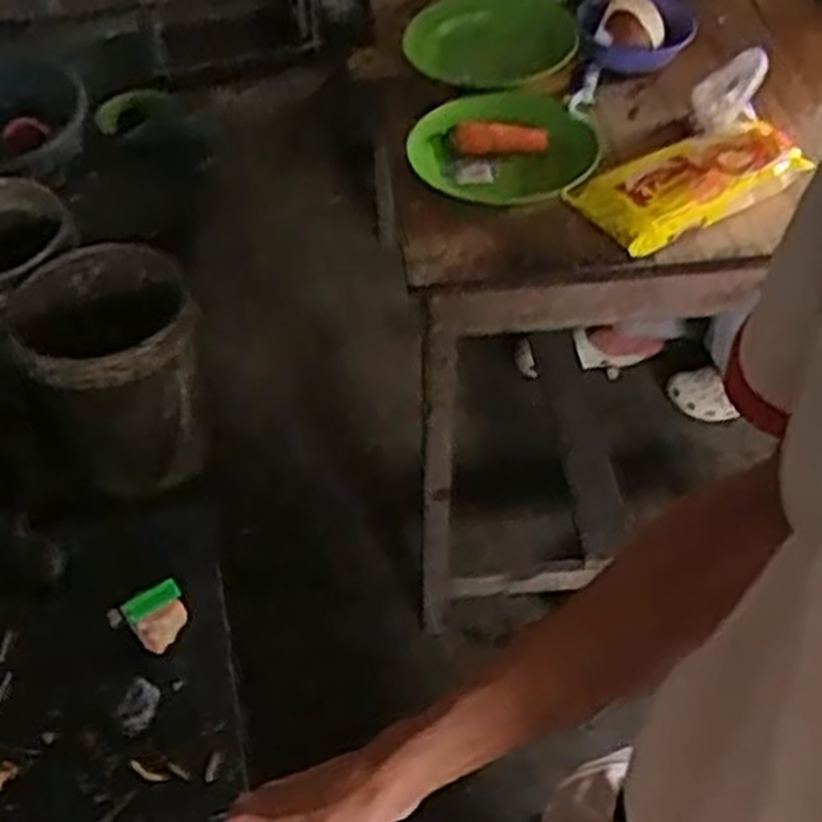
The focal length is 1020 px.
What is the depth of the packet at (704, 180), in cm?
107.3
